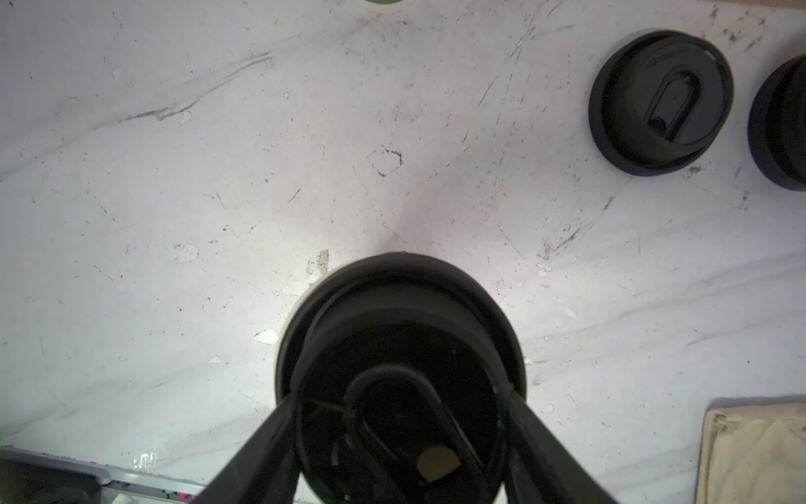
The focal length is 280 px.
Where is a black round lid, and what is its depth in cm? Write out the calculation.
Pixel: (661, 95)
Edge pixels: (602, 69), (715, 135)
Apparent span = sqrt((715 - 602)^2 + (135 - 69)^2) = 131 px
Real span ≈ 8.4 cm
Depth = focal length * real span / apparent span = 280 * 8.4 / 131 = 18.0 cm
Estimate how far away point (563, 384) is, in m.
0.22
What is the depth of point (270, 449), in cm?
6.9
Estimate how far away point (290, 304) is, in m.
0.22
